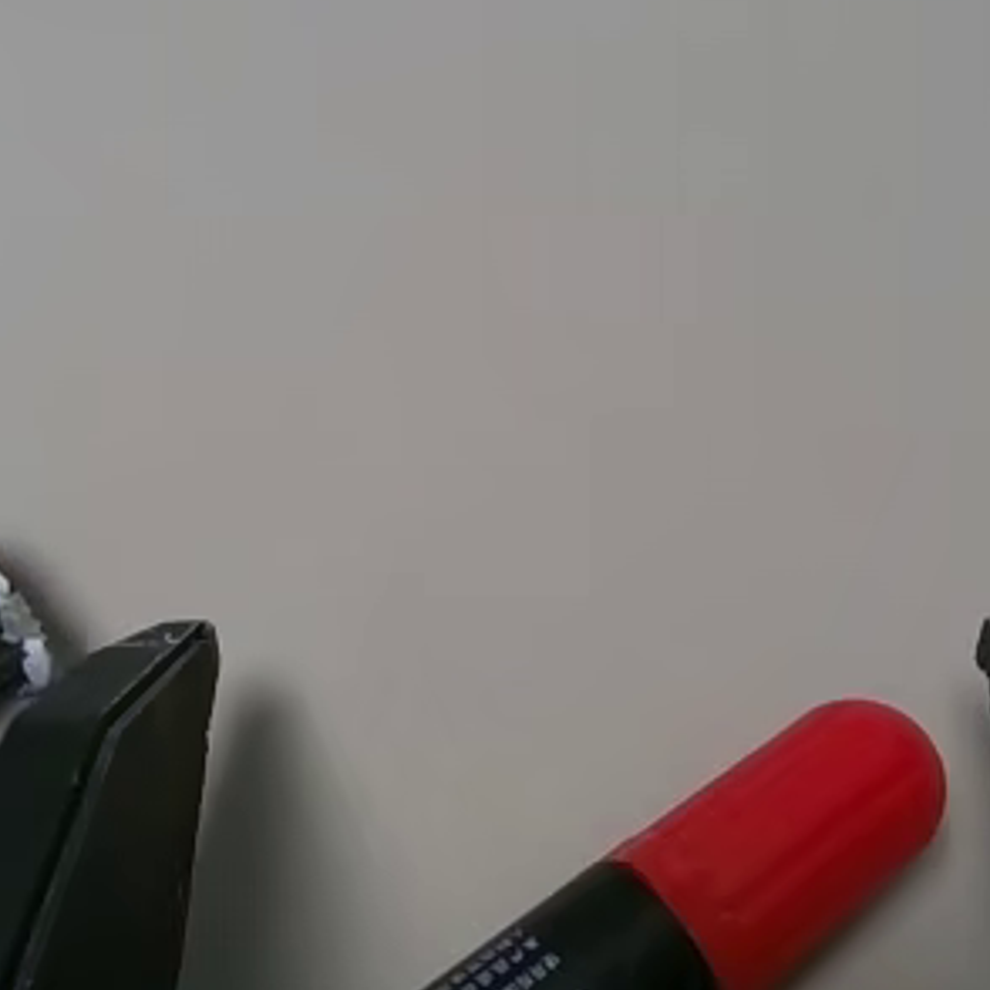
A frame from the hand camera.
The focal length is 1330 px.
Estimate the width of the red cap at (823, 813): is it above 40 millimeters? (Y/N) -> N
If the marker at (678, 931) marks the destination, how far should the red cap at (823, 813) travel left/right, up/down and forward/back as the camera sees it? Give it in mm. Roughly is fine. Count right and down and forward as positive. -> (-14, +9, -8)
